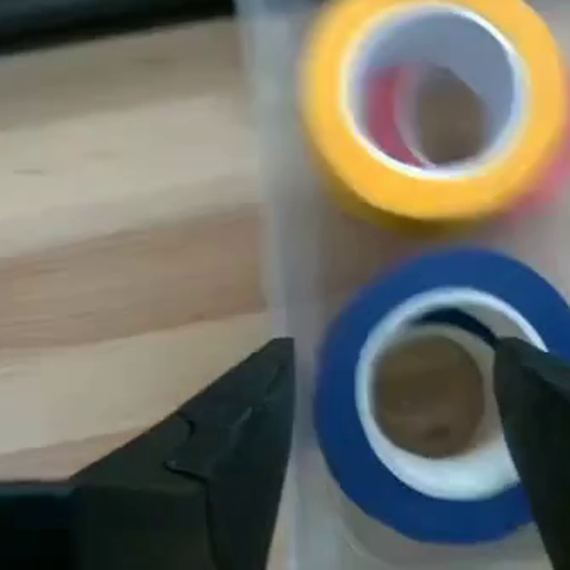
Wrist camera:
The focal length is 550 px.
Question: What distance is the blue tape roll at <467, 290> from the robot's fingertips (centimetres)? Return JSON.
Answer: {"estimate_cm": 2.9}

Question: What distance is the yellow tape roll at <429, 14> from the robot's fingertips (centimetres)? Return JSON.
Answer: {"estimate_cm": 7.8}

